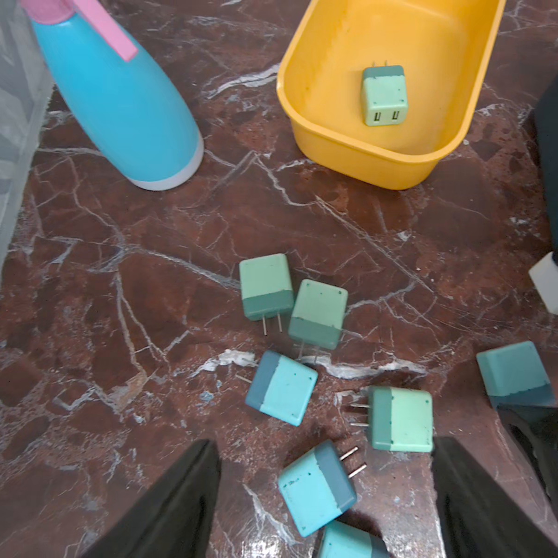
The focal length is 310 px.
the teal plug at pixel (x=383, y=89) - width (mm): 43
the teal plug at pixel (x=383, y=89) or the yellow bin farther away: yellow bin
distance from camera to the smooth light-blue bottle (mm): 226
